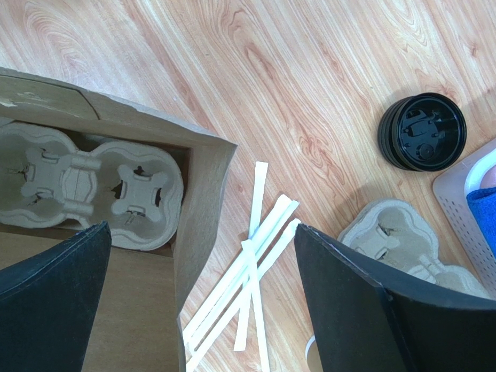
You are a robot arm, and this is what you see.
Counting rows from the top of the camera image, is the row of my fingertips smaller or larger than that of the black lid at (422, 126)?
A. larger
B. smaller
A
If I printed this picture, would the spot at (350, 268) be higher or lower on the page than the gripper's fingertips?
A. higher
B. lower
B
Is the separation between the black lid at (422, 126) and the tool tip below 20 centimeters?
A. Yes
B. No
B
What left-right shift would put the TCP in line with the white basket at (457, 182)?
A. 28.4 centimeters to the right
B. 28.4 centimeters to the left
A
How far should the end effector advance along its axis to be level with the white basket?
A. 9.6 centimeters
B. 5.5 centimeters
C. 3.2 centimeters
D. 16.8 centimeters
D
